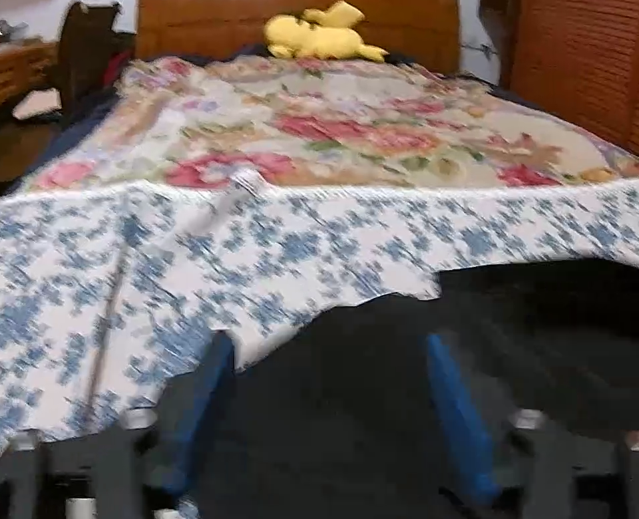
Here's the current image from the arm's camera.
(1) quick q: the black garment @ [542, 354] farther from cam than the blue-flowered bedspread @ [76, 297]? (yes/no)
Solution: No.
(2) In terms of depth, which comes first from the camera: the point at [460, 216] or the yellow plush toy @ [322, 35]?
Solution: The point at [460, 216].
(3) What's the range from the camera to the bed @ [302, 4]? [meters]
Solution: Approx. 1.413 m.
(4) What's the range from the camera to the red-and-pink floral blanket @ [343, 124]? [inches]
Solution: Approx. 35.6 in.
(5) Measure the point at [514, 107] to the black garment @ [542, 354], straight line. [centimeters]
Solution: Approx. 95.6 cm.
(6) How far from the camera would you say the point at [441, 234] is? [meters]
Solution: Approx. 0.490 m.
